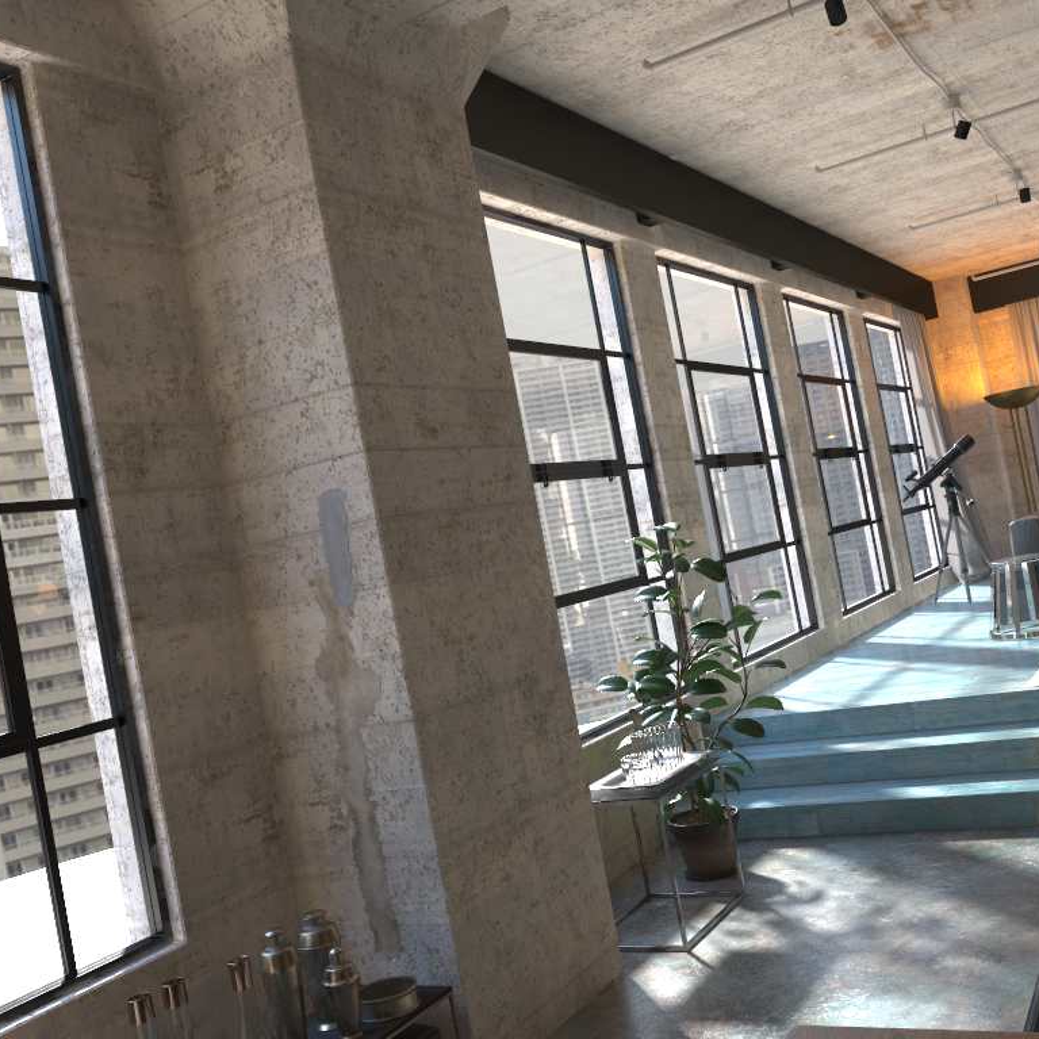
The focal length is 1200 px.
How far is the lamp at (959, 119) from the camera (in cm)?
687.8
